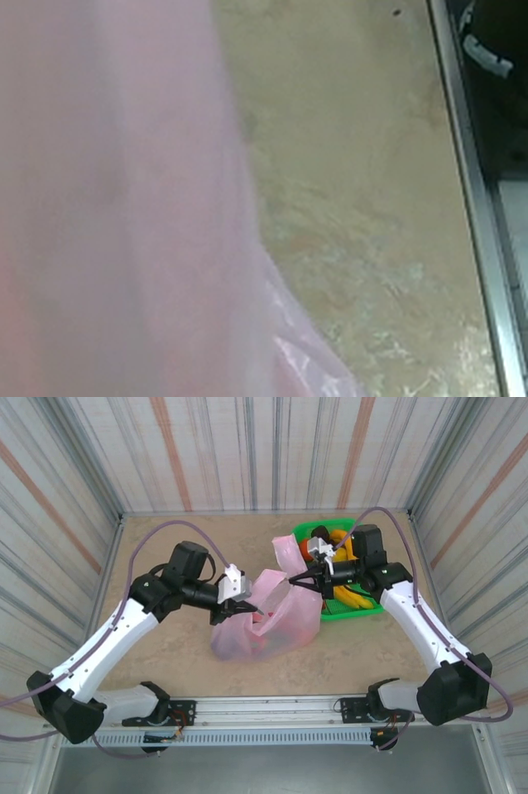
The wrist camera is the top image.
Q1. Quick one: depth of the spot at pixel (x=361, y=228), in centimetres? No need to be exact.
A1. ~44 centimetres.

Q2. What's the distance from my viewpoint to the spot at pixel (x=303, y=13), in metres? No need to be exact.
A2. ~0.52 metres.

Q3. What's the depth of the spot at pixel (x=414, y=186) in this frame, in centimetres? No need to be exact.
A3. ~45 centimetres.

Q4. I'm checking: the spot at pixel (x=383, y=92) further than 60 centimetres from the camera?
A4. No.

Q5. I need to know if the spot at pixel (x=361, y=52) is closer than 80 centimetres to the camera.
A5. Yes.

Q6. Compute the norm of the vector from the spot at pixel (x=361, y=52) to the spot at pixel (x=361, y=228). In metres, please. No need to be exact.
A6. ~0.13 metres.

